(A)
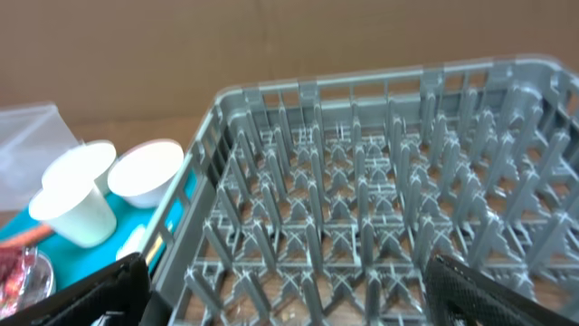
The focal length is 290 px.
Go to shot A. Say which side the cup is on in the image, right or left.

left

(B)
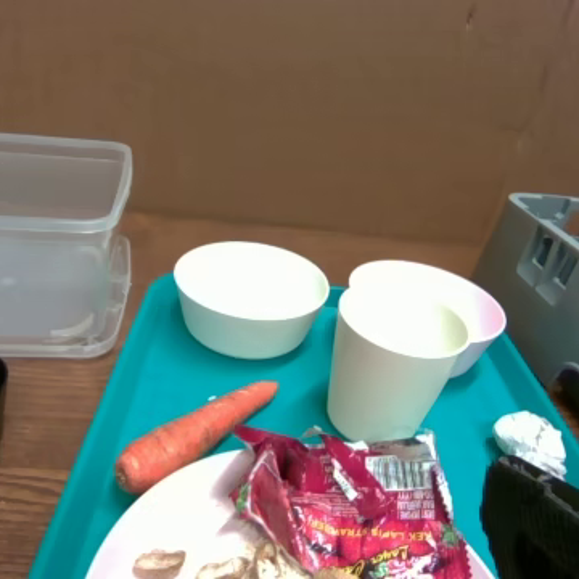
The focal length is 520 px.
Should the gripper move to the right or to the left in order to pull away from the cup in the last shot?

left

